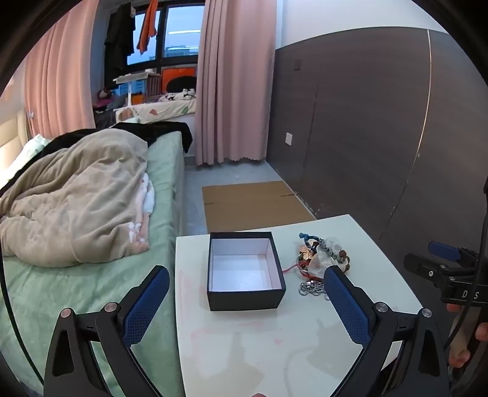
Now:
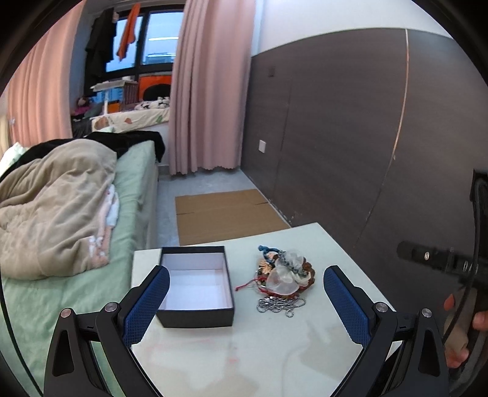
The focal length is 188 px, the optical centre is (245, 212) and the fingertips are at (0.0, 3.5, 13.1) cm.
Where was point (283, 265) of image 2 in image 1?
[324, 251]
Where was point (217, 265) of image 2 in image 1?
[262, 250]
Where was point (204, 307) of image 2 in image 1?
[253, 288]
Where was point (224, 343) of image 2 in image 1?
[269, 324]
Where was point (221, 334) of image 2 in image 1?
[267, 316]
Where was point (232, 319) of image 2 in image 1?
[279, 301]
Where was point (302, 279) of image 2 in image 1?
[339, 264]
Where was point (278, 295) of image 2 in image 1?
[318, 279]
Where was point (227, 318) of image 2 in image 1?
[276, 300]
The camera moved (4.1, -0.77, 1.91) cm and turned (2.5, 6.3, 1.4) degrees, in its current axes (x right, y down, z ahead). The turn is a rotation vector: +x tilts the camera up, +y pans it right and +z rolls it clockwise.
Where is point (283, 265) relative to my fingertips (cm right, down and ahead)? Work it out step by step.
Same point in image 1: (324, 251)
Lens distortion: too large to triangulate
Estimated depth ≈ 27.9 cm
Right of the camera ≈ 5.9 cm
Down from the camera ≈ 8.2 cm
Offset = (right, down, depth) - fingertips = (5.9, 8.2, 27.9) - (0.0, 3.5, 13.1) = (5.9, 4.7, 14.8) cm
Would closing now pinch that exact spot? no
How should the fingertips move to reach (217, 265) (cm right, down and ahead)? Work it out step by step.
Same point in image 1: (262, 250)
Lens distortion: small
With the camera's turn undone = (262, 250) rotated by (-2.5, -6.3, -1.4) degrees = (242, 258)
Parallax in x = 242 - 217 = 25 px
Pixels from centre = 242 - 245 = -3 px
Depth = (focal length × move right - pixels from centre × move ahead) / parallax = (188 × 4.1 - (-3) × 1.91) / 25 = (770.8 - (-5.73)) / 25 = 776.53 / 25 = 31.1 cm
Right of the camera ≈ -4.8 cm
Down from the camera ≈ 9.1 cm
Offset = (right, down, depth) - fingertips = (-4.8, 9.1, 31.1) - (0.0, 3.5, 13.1) = (-4.8, 5.6, 18.0) cm
Would closing now pinch that exact spot? no
